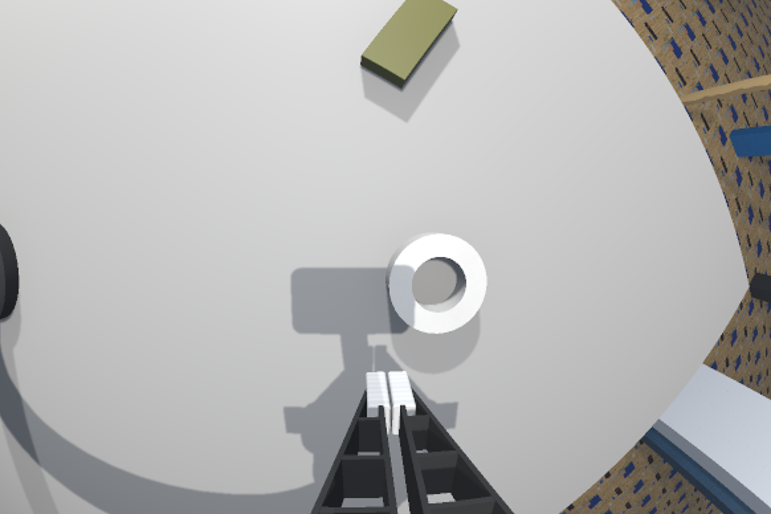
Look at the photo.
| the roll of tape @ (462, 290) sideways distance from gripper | right by 5.1 cm |
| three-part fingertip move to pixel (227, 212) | left by 9.0 cm / up by 6.2 cm / forward by 9.1 cm |
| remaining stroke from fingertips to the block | 8.6 cm |
